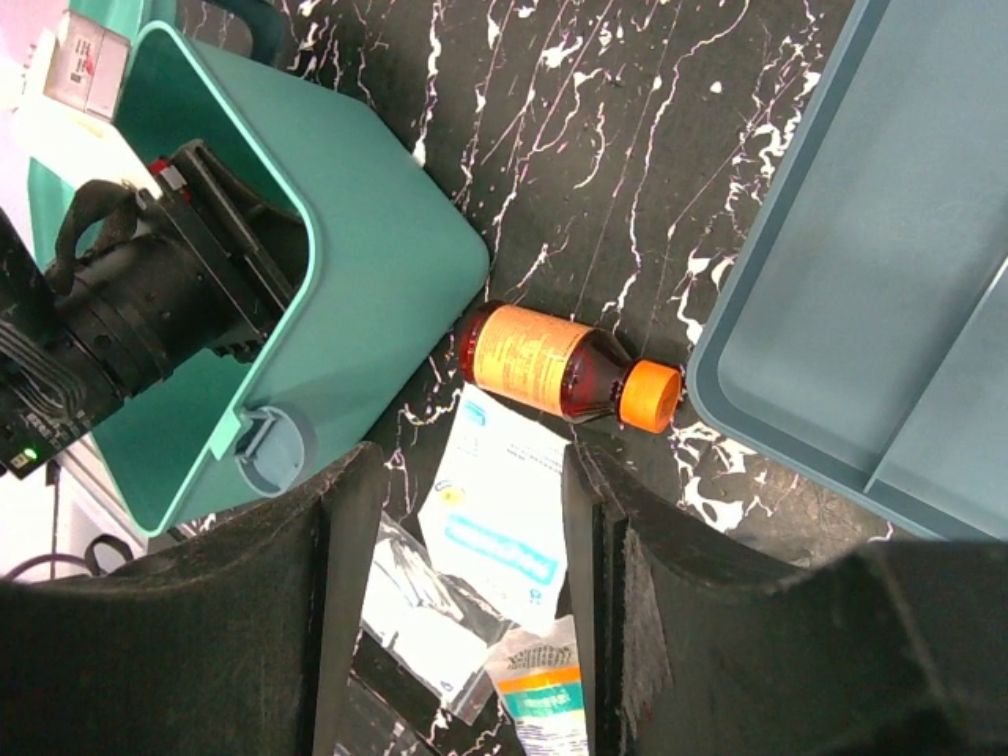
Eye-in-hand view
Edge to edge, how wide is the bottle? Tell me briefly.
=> 4.1 centimetres, roughly.
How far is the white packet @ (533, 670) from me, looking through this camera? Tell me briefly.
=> Somewhere near 32.6 centimetres.
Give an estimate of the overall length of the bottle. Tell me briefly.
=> Maybe 10.1 centimetres.
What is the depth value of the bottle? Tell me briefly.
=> Roughly 26.6 centimetres.
